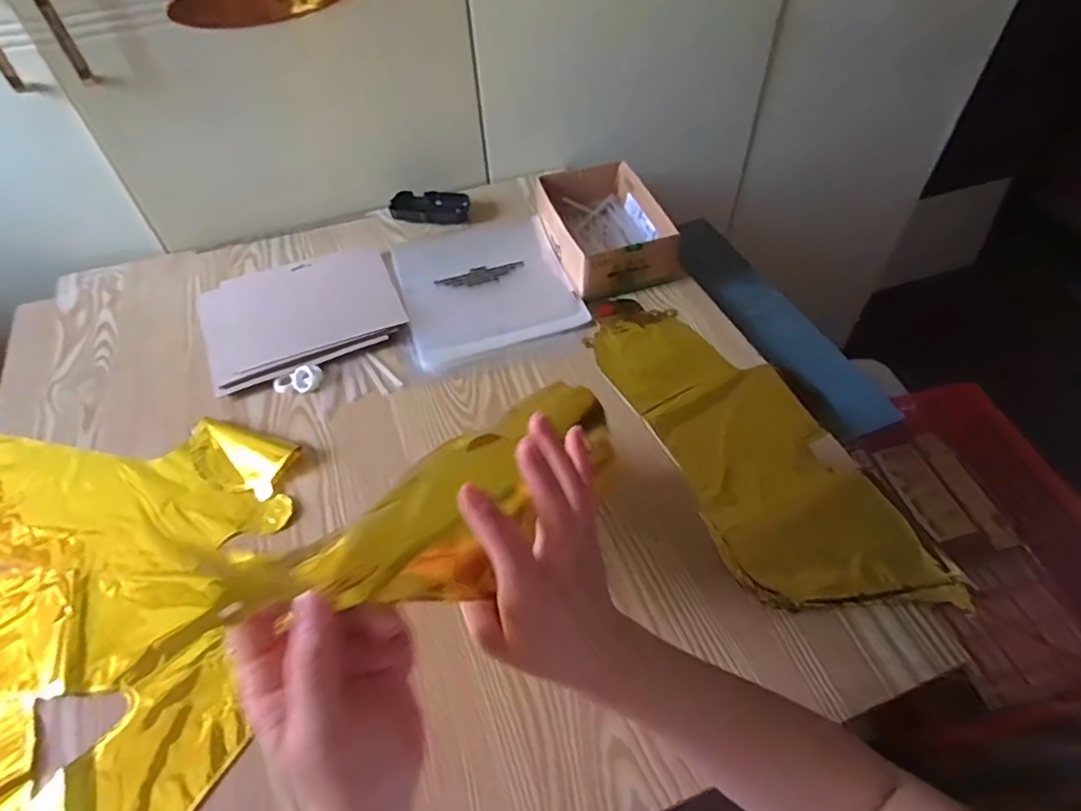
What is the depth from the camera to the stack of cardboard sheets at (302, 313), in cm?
71.3
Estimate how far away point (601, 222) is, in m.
0.72
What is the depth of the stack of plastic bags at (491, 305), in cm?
73.9
